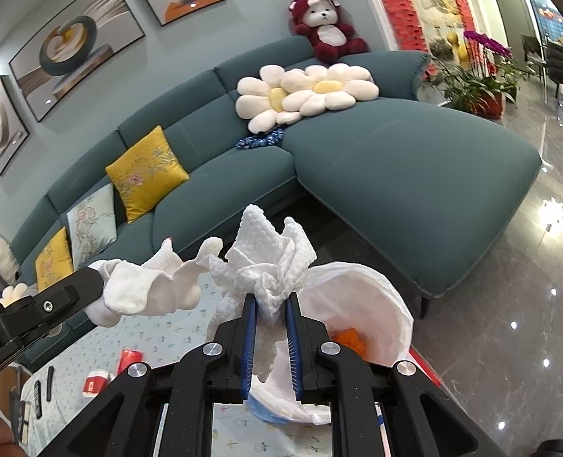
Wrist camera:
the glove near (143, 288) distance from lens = 115 mm
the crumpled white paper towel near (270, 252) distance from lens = 135 mm
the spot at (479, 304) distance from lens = 618 mm
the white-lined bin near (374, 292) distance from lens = 368 mm
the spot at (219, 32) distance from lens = 1256 mm
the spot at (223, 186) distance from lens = 1003 mm
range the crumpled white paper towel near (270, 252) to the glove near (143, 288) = 73 mm
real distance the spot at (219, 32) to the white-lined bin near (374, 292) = 1789 mm
